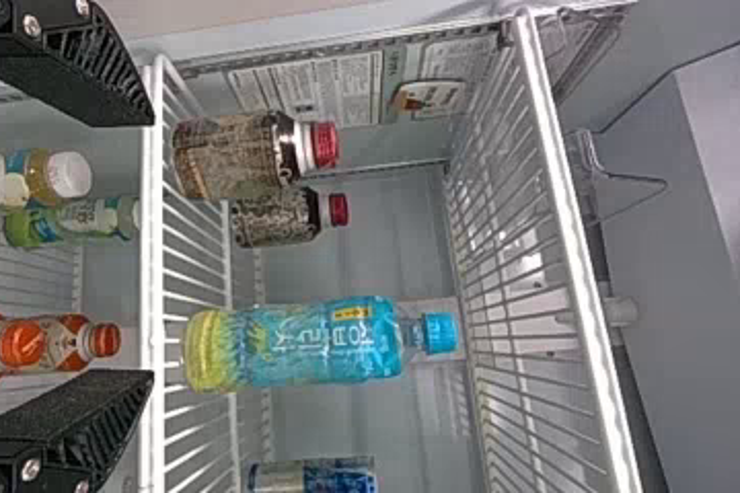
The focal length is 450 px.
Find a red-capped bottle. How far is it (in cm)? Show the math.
Location: (278, 220)
Endpoints: (232, 226), (346, 207)
Span in pixels = √((346 - 232)² + (226 - 207)²) = 116 px
Real span ≈ 12.6 cm
Distance from the camera = focal length × real span / span in pixels = 450 × 12.6 / 116 = 48.9 cm
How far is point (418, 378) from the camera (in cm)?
60.4
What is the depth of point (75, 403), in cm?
13.4
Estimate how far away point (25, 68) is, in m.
0.123
